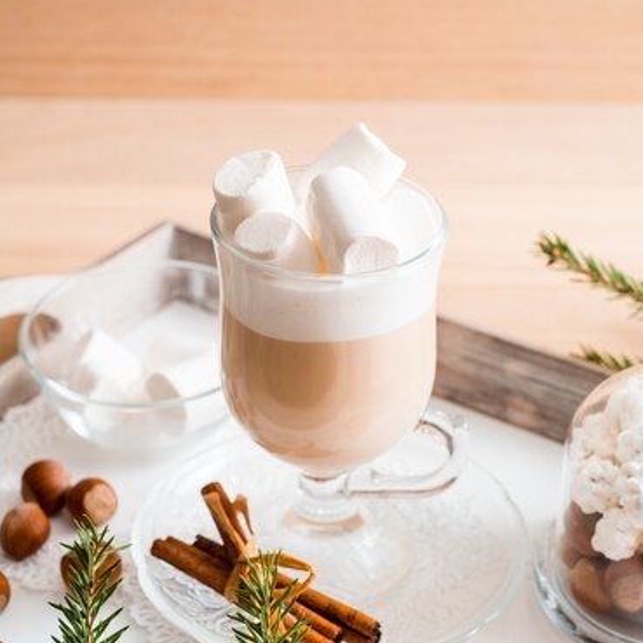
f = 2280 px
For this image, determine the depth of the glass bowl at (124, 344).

About 935 mm from the camera.

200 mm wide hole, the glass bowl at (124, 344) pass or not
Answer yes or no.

yes

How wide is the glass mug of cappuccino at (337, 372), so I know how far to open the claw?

The glass mug of cappuccino at (337, 372): about 71 mm.

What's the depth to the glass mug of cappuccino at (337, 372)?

The depth is 752 mm.

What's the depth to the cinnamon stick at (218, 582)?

I'd estimate 780 mm.

